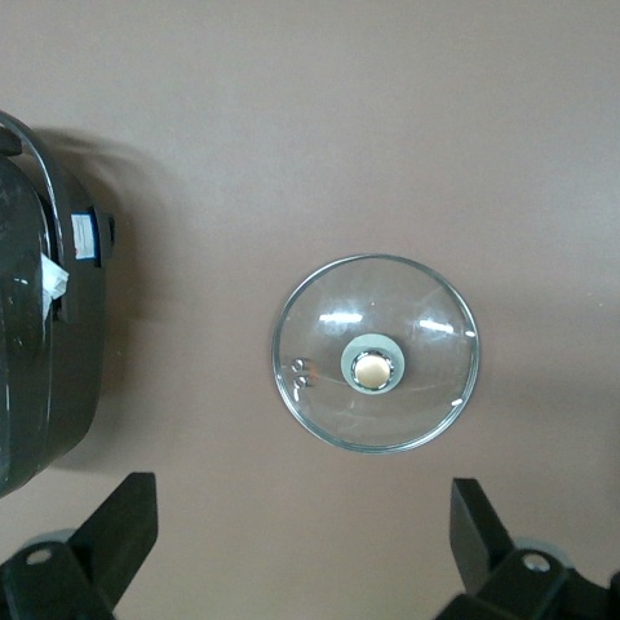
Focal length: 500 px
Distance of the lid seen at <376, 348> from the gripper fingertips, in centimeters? Looks like 39.3 cm.
